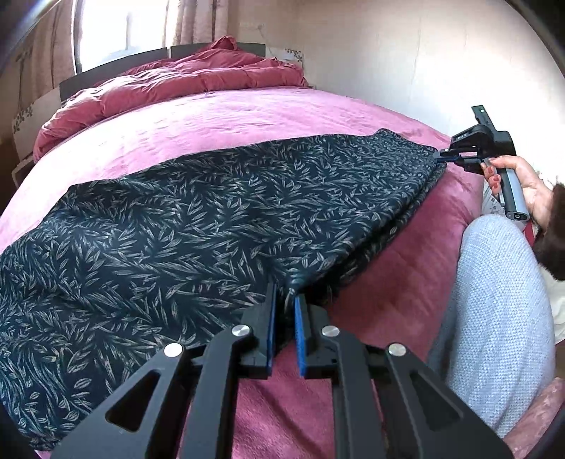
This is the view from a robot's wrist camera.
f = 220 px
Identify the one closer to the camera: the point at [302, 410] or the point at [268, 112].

the point at [302, 410]

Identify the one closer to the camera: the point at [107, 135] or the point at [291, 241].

the point at [291, 241]

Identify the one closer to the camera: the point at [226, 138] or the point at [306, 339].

the point at [306, 339]

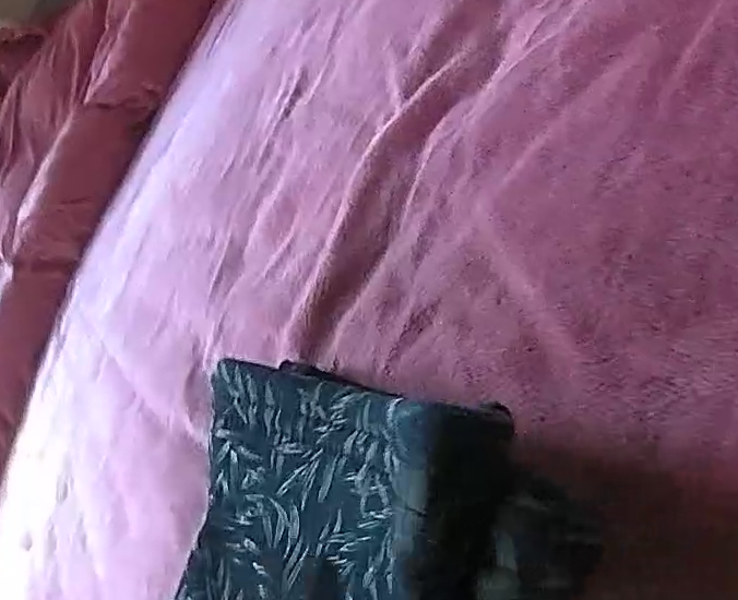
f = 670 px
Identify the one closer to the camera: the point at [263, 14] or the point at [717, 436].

the point at [717, 436]

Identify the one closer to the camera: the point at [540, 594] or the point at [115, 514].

the point at [540, 594]

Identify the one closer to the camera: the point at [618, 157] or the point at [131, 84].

the point at [618, 157]

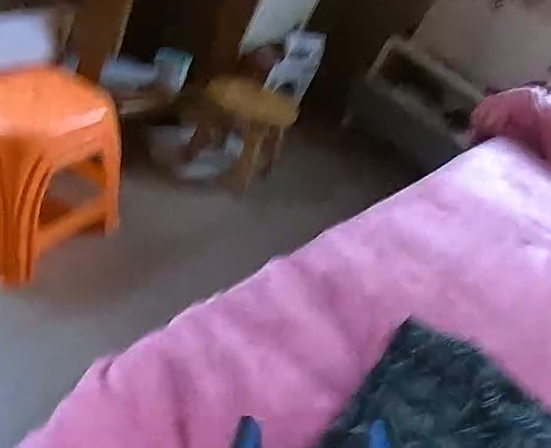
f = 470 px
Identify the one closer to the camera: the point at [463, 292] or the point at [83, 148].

the point at [463, 292]

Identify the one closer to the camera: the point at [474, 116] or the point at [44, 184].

the point at [44, 184]

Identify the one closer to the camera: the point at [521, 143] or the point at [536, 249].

the point at [536, 249]

